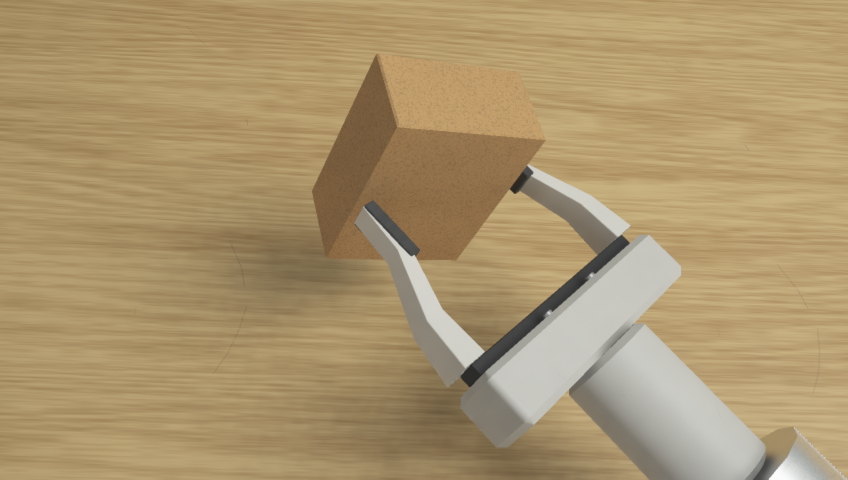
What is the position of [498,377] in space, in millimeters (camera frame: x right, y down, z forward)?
(28, 51, 322)

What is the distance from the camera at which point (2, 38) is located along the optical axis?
0.565 metres

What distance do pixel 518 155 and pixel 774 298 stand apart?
0.223 meters

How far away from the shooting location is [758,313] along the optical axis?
49.6cm

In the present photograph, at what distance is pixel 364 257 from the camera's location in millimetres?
406

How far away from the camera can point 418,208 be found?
382mm

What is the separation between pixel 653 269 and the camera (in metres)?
0.389

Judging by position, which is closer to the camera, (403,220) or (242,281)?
(403,220)

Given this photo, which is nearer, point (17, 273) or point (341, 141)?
point (341, 141)

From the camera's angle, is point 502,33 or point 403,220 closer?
point 403,220

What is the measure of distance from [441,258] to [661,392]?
0.421ft

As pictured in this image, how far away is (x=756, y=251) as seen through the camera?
1.703 ft

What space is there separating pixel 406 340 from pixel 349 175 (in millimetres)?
128

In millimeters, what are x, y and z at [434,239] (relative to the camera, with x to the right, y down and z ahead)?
(5, 0, 407)

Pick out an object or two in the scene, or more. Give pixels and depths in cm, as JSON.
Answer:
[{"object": "box", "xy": [425, 155], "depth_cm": 35.0}]

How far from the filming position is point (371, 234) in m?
0.358

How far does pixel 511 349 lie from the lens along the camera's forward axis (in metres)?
0.335

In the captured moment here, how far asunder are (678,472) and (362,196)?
6.60 inches
